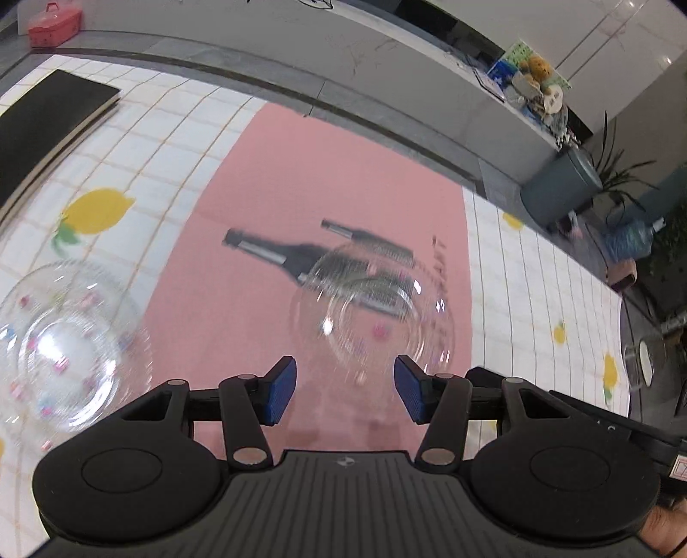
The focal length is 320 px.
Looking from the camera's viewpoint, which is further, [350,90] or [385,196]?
[350,90]

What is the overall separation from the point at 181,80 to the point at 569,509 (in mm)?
485

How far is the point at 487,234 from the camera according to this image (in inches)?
16.15

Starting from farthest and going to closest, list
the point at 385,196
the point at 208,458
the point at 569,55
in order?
the point at 569,55, the point at 385,196, the point at 208,458

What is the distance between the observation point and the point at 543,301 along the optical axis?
410mm

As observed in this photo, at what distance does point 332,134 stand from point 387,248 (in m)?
0.17

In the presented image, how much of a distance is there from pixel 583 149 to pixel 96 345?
1966 mm

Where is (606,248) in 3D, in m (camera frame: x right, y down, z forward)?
(1.974, -0.295, 1.820)

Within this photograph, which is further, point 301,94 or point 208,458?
point 301,94

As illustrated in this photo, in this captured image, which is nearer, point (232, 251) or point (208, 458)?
point (208, 458)

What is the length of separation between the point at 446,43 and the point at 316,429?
1.66m

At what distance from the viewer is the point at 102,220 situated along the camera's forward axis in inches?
8.31

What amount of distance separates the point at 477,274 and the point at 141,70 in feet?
1.73

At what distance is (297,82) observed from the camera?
1.06 metres

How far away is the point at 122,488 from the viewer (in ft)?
0.14

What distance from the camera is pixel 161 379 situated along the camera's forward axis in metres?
0.19

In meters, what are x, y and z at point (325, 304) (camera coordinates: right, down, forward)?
(-0.016, 0.014, 0.267)

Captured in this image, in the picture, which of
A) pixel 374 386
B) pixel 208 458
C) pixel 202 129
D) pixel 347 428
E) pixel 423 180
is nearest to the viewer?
pixel 208 458

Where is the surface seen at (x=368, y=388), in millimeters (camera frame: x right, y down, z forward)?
(19, 82, 251)

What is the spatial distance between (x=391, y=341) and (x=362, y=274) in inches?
2.61

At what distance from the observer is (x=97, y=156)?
0.746 feet

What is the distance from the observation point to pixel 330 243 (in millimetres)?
295

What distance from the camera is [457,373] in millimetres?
294
